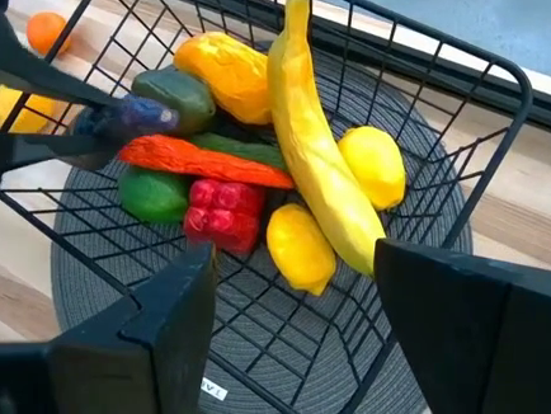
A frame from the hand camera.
please estimate depth for the lemon at pixel 368,147
Use a full sentence. The lemon at pixel 368,147 is at a depth of 30.7 cm.
How far do I shift left or right to line up with the carrot? Use a full sentence. The lateral move that lines the hand up with the carrot is 8.6 cm to the left.
Do you need to move left to be aligned with the lemon at pixel 368,147? (yes/no) No.
